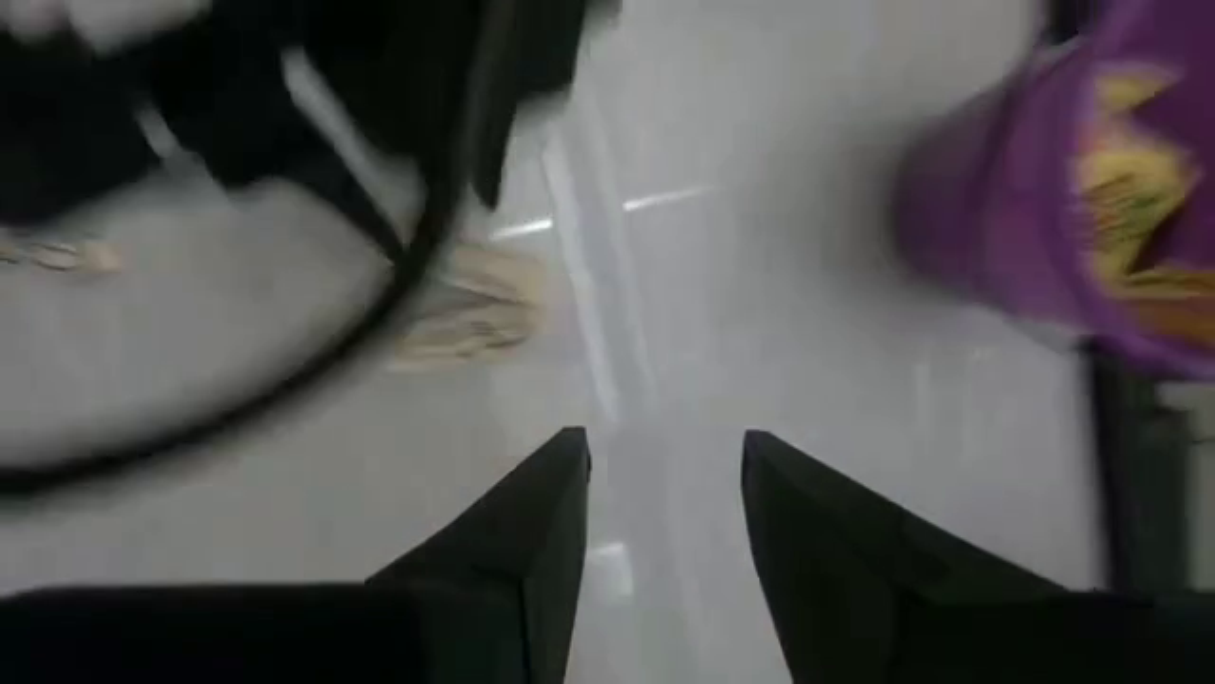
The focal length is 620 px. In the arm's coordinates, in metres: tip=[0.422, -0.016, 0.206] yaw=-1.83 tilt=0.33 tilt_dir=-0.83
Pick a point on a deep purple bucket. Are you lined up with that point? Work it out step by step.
Deep purple bucket: at (990, 211)
Where the gripper would land: (554, 347)
Offset right in the picture ~ 0.180 m
Offset up in the picture ~ 0.063 m
Picture right, in the arm's axes = (cos(yaw), sin(yaw)) = (cos(-1.83), sin(-1.83)) = (-0.256, -0.967)
Picture up, in the arm's axes = (-sin(yaw), cos(yaw)) = (0.967, -0.256)
Move = offset right * picture right + offset up * picture up = 0.180 * (-0.256, -0.967) + 0.063 * (0.967, -0.256) = (0.015, -0.190) m
Target = tip + move = (0.422, -0.016) + (0.015, -0.190) = (0.437, -0.206) m
Length of the move = sqrt(0.015**2 + (-0.190)**2) = 0.191 m
Lined up (within 0.02 m)? 0.191 >= 0.02, so no
